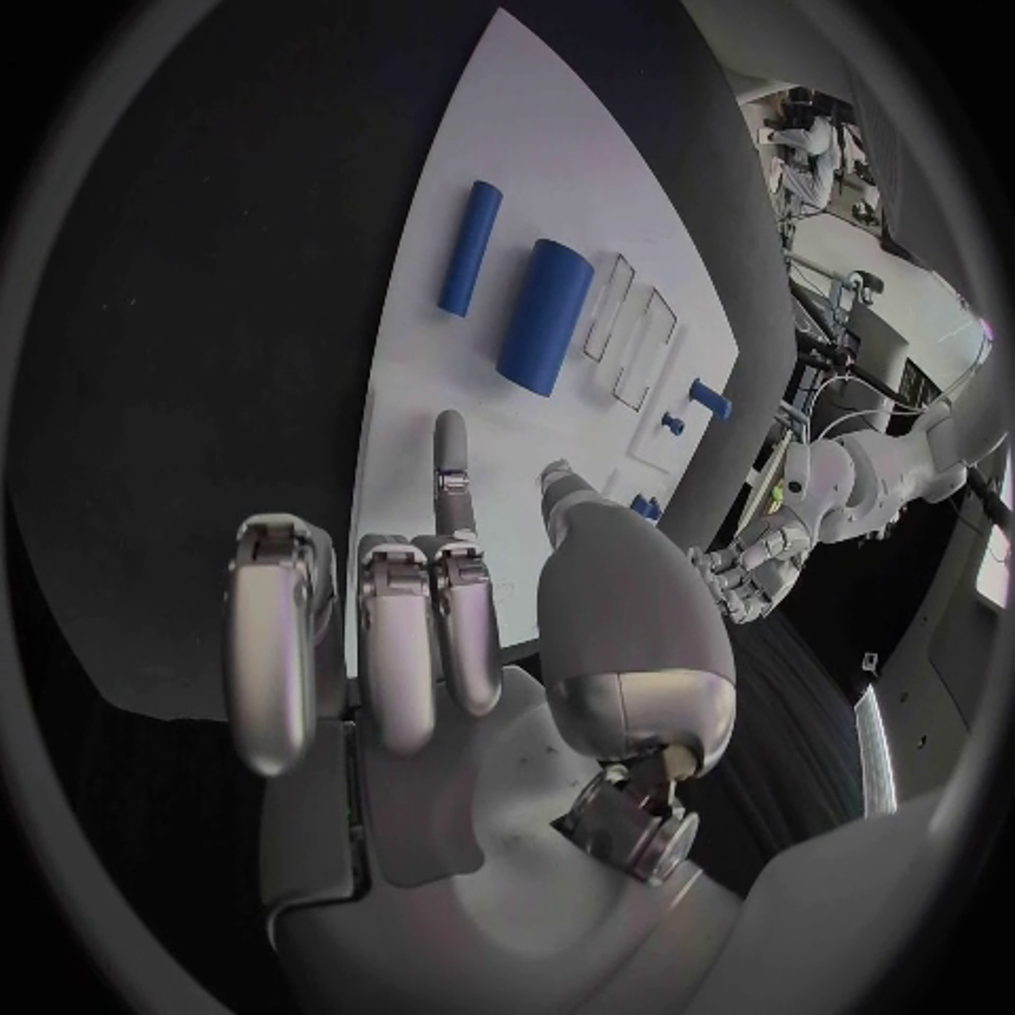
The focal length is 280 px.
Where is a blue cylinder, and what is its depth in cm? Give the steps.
Position in the image: (559, 280)
Endpoints: (520, 385), (568, 248)
Size in the image = sqrt((568 - 520)^2 + (385 - 248)^2) = 145 px
Real size: about 5.8 cm
Distance from the camera = focal length * real size / size in the image = 280 * 5.8 / 145 = 11.2 cm
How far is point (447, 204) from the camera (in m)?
0.098
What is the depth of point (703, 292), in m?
0.193
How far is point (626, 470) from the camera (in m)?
0.256
